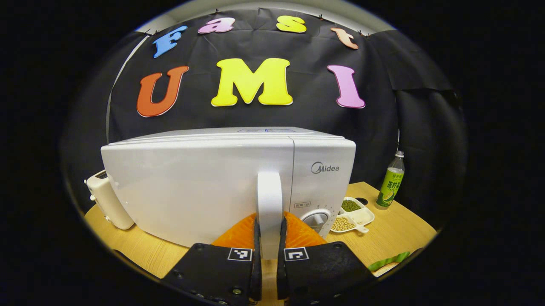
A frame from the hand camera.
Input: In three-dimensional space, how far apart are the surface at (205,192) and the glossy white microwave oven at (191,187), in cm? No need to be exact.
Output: about 2 cm
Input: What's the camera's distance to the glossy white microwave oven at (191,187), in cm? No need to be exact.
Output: about 13 cm
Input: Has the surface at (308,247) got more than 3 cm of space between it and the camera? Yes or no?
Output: yes
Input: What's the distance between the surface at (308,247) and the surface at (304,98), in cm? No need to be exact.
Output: about 61 cm
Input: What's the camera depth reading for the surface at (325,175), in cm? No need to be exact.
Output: about 14 cm
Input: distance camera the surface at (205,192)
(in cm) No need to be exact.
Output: about 14 cm
